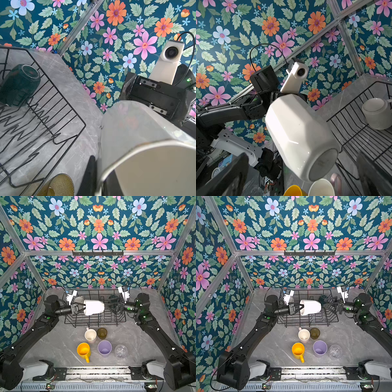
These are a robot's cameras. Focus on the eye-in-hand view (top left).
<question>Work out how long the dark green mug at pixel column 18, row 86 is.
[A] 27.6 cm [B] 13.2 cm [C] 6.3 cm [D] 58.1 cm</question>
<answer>B</answer>
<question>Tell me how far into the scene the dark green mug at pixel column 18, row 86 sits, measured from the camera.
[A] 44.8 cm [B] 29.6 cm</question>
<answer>B</answer>
